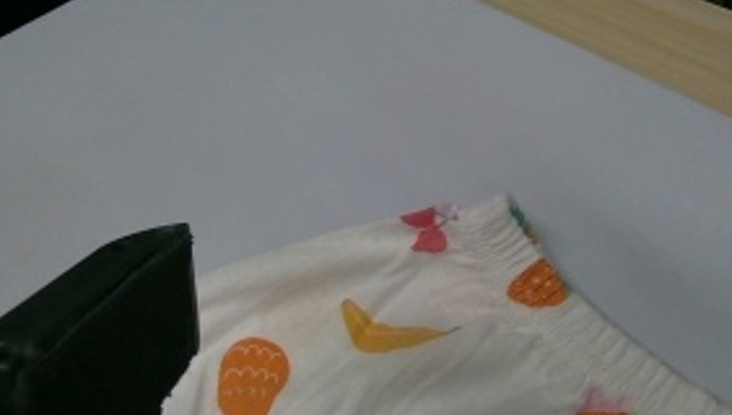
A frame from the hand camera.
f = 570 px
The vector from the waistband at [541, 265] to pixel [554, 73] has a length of 11.1 centimetres.
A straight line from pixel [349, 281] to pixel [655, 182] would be 12.4 centimetres long.
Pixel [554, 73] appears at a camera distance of 25.5 centimetres.
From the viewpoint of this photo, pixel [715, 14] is 29.2 centimetres away.
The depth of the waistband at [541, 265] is 18.5 centimetres.
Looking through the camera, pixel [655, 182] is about 21.0 centimetres away.
